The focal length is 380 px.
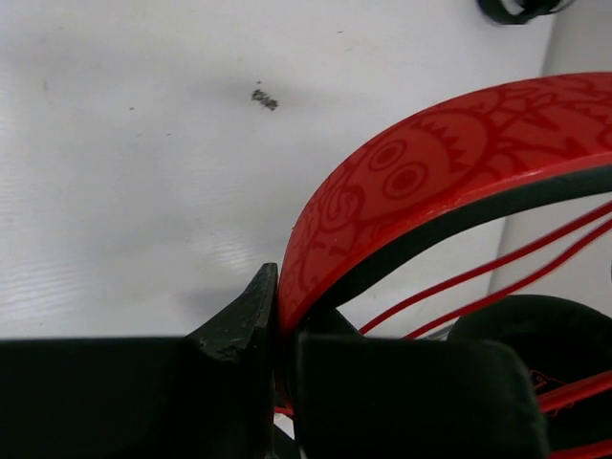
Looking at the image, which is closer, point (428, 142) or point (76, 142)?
point (428, 142)

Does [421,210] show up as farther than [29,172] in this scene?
No

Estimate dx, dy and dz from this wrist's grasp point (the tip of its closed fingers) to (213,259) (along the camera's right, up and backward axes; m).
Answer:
(-0.086, -0.010, -0.226)

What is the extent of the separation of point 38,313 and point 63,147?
0.132 metres

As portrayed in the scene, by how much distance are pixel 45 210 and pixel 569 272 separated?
0.776 m

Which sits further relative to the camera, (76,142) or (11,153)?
(76,142)

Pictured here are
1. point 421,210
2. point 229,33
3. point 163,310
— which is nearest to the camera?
point 421,210

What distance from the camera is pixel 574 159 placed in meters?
0.063

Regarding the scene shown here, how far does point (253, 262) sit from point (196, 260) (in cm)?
6.5

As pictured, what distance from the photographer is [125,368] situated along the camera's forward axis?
32 mm

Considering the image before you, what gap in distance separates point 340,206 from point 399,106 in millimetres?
422

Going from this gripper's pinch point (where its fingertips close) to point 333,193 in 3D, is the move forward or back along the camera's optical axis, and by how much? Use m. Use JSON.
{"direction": "back", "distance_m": 0.054}

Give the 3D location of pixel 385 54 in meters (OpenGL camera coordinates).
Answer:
(0.091, 0.204, -0.428)

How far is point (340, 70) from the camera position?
39.8 cm

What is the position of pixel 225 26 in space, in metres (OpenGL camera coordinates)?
(-0.068, 0.175, -0.315)

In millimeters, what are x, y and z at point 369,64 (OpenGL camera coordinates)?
(71, 189, -418)

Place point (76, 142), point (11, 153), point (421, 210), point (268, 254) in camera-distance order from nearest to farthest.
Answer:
point (421, 210) < point (11, 153) < point (76, 142) < point (268, 254)

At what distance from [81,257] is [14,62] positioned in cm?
14.4

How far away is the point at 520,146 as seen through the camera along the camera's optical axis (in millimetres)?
69

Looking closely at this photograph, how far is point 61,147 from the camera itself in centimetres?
27.1

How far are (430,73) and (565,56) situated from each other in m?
0.335

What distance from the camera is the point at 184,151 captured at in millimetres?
326

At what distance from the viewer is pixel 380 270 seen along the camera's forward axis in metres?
0.083

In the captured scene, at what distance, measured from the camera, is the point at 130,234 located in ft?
1.047

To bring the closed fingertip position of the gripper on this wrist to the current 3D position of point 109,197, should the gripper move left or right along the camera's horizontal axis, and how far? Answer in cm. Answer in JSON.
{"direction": "left", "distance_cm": 15.2}

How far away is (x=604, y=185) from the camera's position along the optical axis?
2.72 inches

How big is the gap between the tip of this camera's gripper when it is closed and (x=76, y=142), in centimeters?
22.3
